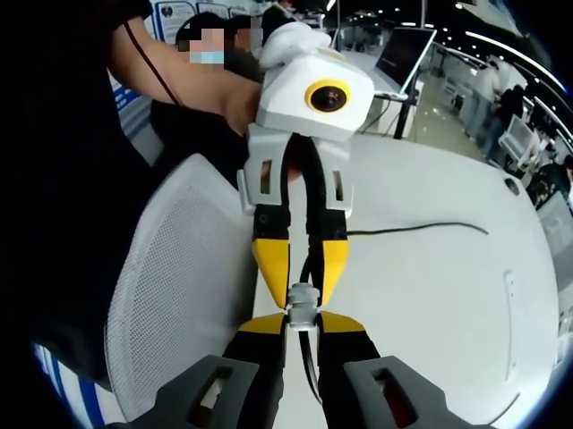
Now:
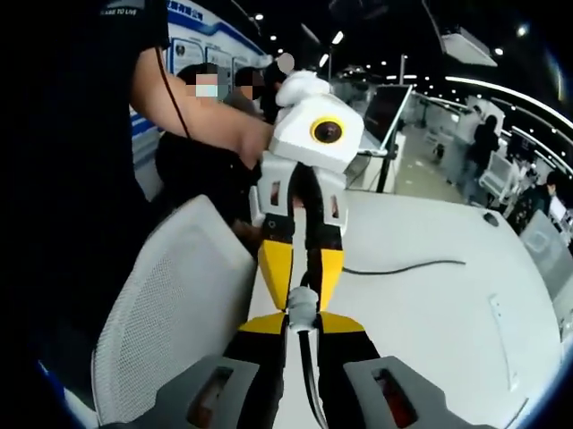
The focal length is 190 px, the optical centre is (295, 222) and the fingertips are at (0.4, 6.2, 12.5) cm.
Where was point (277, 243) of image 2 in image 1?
[270, 240]
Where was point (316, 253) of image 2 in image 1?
[317, 244]
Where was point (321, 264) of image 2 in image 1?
[323, 257]
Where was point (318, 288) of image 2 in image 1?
[319, 283]
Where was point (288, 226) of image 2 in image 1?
[283, 217]
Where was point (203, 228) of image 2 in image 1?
[201, 188]
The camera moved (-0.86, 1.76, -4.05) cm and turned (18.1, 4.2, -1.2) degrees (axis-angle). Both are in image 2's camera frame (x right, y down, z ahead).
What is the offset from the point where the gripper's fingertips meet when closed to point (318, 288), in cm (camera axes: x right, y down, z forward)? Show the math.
Match in image 1: (319, 283)
Lens distortion: small
Without the rotation = (319, 283) rotated by (-18.1, -4.2, 1.2) degrees = (306, 359)
Parallax in y = 359 - 288 = 71 px
Pixels from centre = 359 - 222 = 137 px
Depth = (focal length * move down - pixels from centre * move ahead) / parallax = (190 * 1.76 - 137 * (-4.05)) / 71 = (334.4 - (-554.85)) / 71 = 889.25 / 71 = 12.5 cm
Right of the camera ≈ 1.6 cm
Down from the camera ≈ 4.6 cm
From the fingertips = (right, down, depth) - fingertips = (1.6, 4.6, 12.5) - (0.4, 6.2, 12.5) = (1.2, -1.6, 0.0) cm
Between the fingers? maybe
